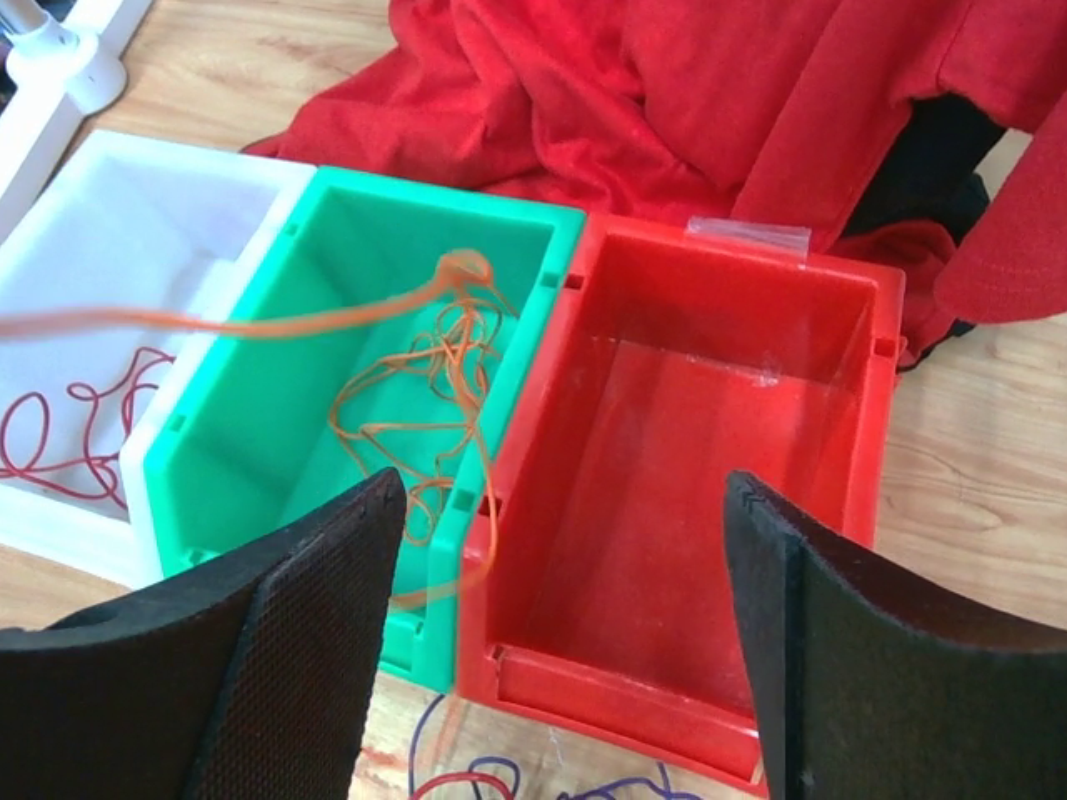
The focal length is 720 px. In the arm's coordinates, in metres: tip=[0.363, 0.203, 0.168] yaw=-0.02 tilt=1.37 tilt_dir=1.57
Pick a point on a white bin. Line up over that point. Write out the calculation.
White bin: at (145, 232)
Going straight down, the gripper lands at: (614, 631)
Offset right in the picture: about -0.230 m
Offset up in the picture: about 0.188 m
Picture right, in the arm's axes = (cos(yaw), sin(yaw)) = (cos(-0.02), sin(-0.02)) = (1.000, -0.020)
Picture up, in the arm's axes = (-sin(yaw), cos(yaw)) = (0.020, 1.000)
Move = offset right * picture right + offset up * picture up = -0.230 * (1.000, -0.020) + 0.188 * (0.020, 1.000) = (-0.226, 0.193) m
Goal = tip + move = (0.363, 0.203) + (-0.226, 0.193) = (0.137, 0.396) m
Length of the move = sqrt((-0.226)^2 + 0.193^2) = 0.297 m
Lined up before moving (within 0.02 m)? 0.297 >= 0.02, so no
